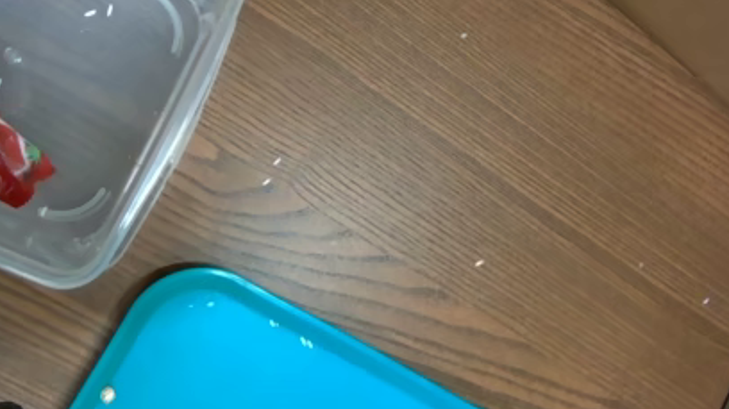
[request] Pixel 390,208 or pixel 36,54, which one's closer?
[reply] pixel 36,54
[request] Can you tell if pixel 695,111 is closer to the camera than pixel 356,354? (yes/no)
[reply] no
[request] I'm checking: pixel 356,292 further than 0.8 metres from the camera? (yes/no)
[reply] no
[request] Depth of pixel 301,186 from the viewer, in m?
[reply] 0.375 metres
